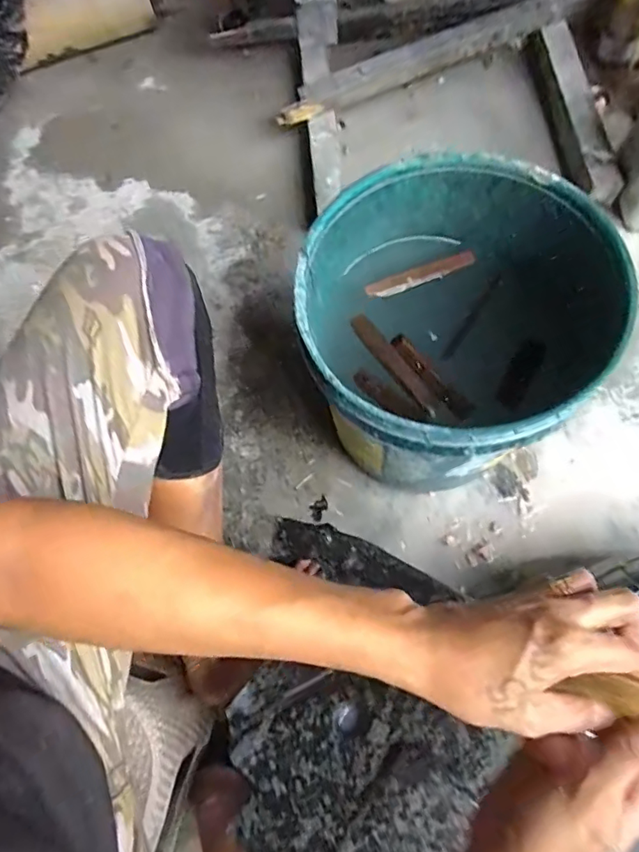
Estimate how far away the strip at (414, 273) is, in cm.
60.5
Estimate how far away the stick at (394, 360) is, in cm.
58.8
